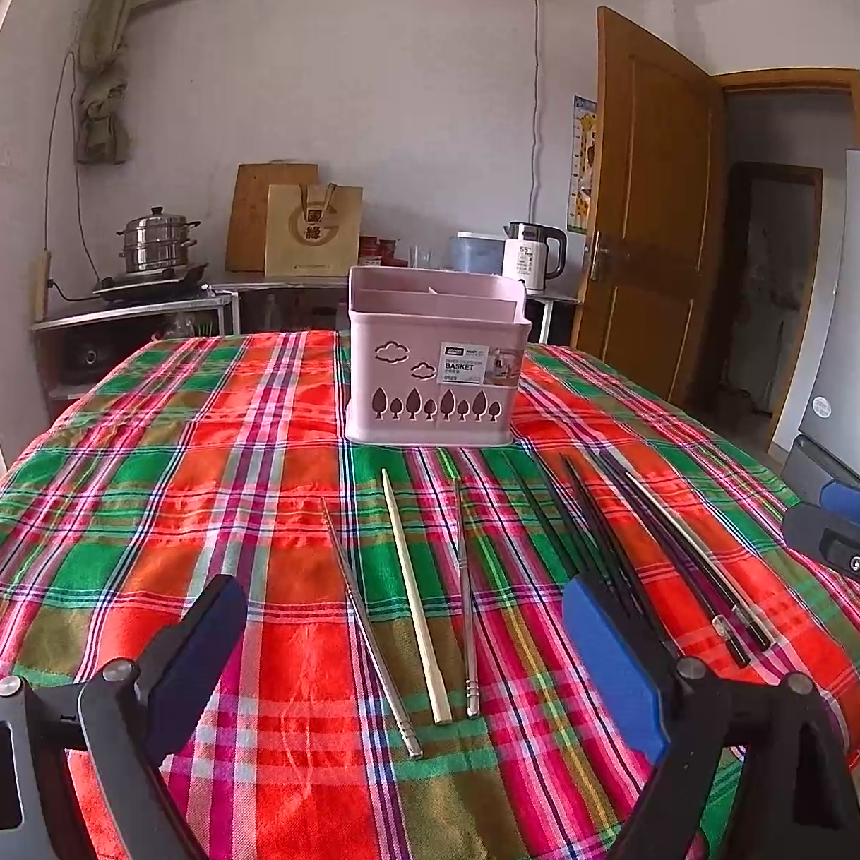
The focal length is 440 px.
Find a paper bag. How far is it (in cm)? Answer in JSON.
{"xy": [312, 220], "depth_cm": 122.7}
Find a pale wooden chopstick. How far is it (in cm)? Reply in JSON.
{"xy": [433, 679], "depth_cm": 17.1}
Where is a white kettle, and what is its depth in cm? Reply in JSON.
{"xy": [527, 252], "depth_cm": 122.9}
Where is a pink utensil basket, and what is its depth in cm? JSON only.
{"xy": [438, 341], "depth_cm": 32.6}
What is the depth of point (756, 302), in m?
2.532
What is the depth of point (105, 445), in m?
0.317
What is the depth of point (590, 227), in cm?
123.7
